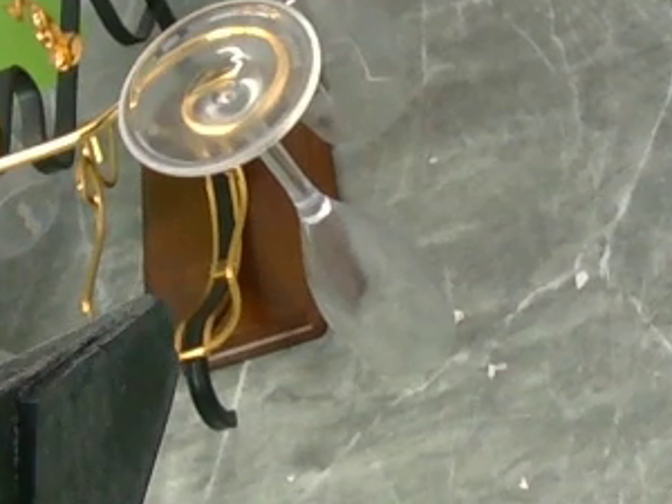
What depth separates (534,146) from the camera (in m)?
0.56

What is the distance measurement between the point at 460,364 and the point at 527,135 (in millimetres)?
160

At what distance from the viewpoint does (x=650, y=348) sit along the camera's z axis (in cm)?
47.2

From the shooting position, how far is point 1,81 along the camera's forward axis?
1.191 ft

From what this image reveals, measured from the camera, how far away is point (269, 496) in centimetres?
51.6

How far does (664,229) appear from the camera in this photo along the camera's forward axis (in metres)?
0.50

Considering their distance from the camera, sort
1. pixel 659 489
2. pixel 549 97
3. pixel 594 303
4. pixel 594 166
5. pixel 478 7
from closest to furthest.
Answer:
pixel 659 489 < pixel 594 303 < pixel 594 166 < pixel 549 97 < pixel 478 7

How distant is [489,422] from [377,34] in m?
0.22

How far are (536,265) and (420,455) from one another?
0.13 metres

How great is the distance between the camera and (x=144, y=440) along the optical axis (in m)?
0.14

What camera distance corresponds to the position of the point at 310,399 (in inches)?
21.02

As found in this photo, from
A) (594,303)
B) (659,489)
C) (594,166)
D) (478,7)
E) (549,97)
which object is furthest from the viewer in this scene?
(478,7)

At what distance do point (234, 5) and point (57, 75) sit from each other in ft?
0.53

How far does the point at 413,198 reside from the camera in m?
0.57

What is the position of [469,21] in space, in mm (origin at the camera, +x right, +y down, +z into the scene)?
(96, -167, 625)

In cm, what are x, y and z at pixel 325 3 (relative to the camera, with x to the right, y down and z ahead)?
(-0.4, -12.0, 42.4)

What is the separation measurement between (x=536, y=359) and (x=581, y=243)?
0.253ft

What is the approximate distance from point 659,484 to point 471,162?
0.770 ft

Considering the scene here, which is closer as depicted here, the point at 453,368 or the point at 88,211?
the point at 453,368

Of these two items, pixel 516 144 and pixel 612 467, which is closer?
pixel 612 467

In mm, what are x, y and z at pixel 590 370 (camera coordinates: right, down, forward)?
(141, 66, 479)

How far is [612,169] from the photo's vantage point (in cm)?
52.9

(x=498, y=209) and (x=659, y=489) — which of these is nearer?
(x=659, y=489)
